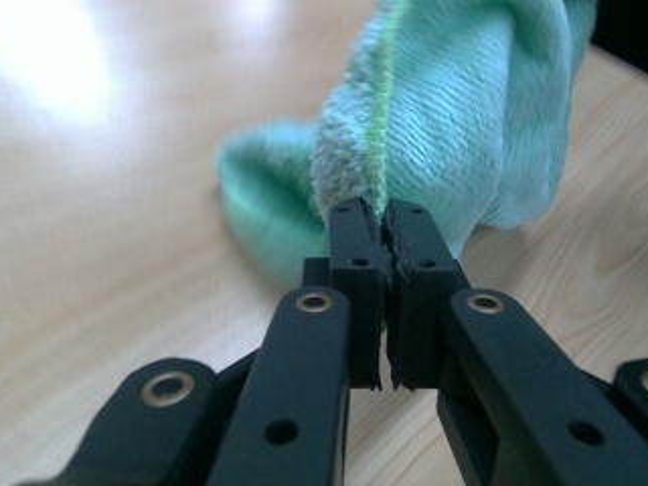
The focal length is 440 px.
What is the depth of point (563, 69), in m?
0.166
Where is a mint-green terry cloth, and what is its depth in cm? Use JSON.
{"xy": [440, 130], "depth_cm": 13.7}
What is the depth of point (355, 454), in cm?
15.8
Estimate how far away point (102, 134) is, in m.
0.240
